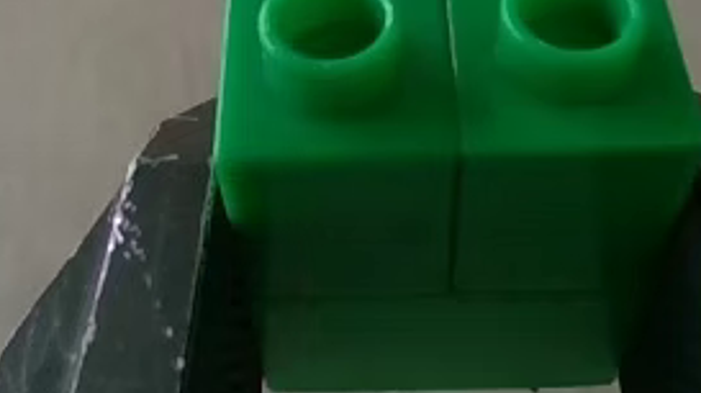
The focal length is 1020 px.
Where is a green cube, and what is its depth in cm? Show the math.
Position in the image: (337, 129)
Edge pixels: (224, 61), (448, 61)
Apparent size = 448 - 224 = 224 px
True size ~ 1.6 cm
Depth = focal length * true size / apparent size = 1020 * 1.6 / 224 = 7.3 cm
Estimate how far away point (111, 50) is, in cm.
15.9
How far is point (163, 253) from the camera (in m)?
0.067
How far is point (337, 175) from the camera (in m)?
0.069
